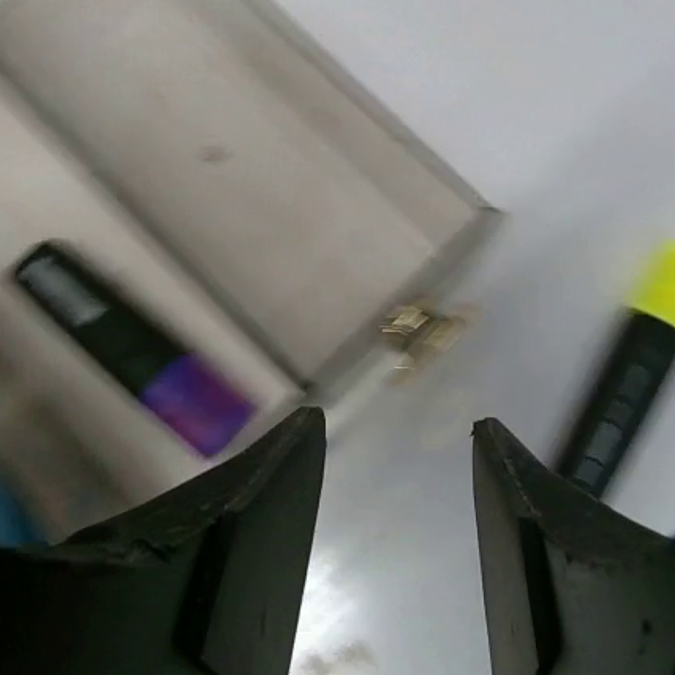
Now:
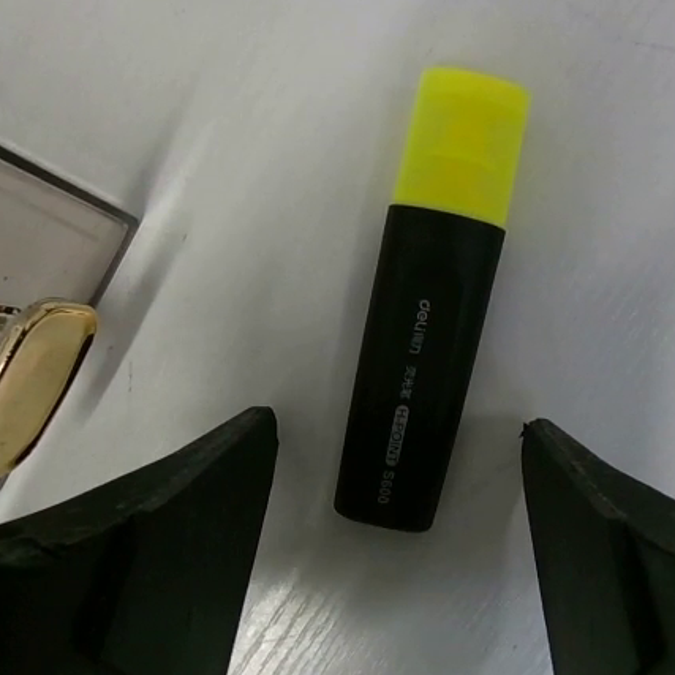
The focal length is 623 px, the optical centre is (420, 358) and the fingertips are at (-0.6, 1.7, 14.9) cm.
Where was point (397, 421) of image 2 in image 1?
[599, 430]
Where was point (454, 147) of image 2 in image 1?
out of view
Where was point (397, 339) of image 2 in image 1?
[616, 382]
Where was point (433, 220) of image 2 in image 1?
[654, 322]
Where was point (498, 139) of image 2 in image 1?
out of view
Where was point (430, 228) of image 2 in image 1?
[651, 326]
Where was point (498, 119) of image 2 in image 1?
out of view
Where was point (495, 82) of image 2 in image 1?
out of view
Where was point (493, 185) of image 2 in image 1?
out of view
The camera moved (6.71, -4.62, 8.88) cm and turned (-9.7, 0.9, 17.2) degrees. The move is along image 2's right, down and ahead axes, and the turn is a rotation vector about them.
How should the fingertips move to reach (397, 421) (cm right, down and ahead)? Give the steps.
Same point in image 1: (599, 430)
Lens distortion: small
With the camera's turn undone = (599, 430) rotated by (9.7, -0.9, -17.2) degrees = (586, 271)
Disparity in x = 586 − 397 = 189 px
Pixels from centre = 586 − 420 = 166 px
Depth = (focal length × move right − pixels from centre × move ahead) / disparity = (623 × 6.71 − 166 × 8.88) / 189 = (4180.33 − 1474.08) / 189 = 2706.25 / 189 = 14.3 cm
Right of the camera = (x − centre x) × depth / focal length = (397 − 420) × 14.3 / 623 = -0.5 cm
Down from the camera = (y − centre y) × depth / focal length = (421 − 358) × 14.3 / 623 = 1.4 cm
From the fingertips = (right, down, depth) − fingertips = (-0.5, 1.4, 14.3) − (-0.6, 1.7, 14.9) = (0.1, -0.3, -0.6) cm
Would closing now pinch that exact spot? yes
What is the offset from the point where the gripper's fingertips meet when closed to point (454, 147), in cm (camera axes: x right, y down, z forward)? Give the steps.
Same point in image 1: out of view, so can't triangulate
Depth by eye ≈ 13.7 cm
Right of the camera = (x − centre x) × depth / focal length = (454 − 420) × 13.7 / 623 = 0.7 cm
Down from the camera = (y − centre y) × depth / focal length = (147 − 358) × 13.7 / 623 = -4.6 cm
From the fingertips = (right, down, depth) − fingertips = (0.7, -4.6, 13.7) − (-0.6, 1.7, 14.9) = (1.3, -6.3, -1.2) cm
Would closing now pinch that exact spot? no
